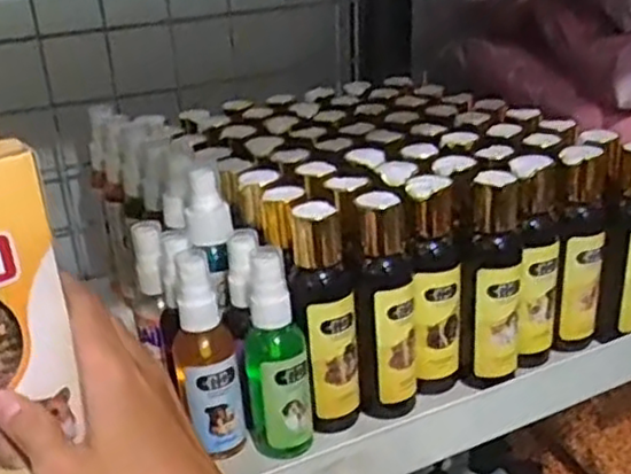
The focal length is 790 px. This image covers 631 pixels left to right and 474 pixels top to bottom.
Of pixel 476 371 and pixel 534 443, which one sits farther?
pixel 534 443

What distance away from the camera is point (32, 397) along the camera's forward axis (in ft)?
1.245

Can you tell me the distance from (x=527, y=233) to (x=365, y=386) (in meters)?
0.131

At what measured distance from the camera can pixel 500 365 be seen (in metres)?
0.483

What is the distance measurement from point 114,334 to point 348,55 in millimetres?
469

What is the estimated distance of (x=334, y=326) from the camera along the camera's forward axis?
435mm

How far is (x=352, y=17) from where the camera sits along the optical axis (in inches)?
29.68

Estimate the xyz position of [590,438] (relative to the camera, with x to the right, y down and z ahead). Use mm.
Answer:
(237, 174, 669)

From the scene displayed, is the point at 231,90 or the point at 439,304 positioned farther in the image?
the point at 231,90

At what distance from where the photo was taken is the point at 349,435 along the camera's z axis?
1.512ft

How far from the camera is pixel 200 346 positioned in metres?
0.430

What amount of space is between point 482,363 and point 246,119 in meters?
0.260

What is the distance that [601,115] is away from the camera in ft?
2.061

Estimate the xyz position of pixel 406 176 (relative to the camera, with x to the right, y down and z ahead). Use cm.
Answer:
(5.4, -3.5, 47.1)

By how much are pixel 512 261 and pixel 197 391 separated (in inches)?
7.72

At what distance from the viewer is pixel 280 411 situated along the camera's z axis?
0.424 metres

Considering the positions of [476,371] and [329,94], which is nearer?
[476,371]

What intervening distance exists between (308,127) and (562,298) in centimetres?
21.7

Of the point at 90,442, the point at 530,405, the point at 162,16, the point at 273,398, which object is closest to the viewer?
the point at 90,442

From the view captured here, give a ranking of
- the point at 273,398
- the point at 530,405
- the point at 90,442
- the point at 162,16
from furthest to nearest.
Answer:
the point at 162,16
the point at 530,405
the point at 273,398
the point at 90,442

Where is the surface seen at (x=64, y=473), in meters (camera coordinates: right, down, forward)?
(-0.105, 0.099, 0.327)

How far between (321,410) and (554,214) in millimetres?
185

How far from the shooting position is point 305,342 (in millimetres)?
433
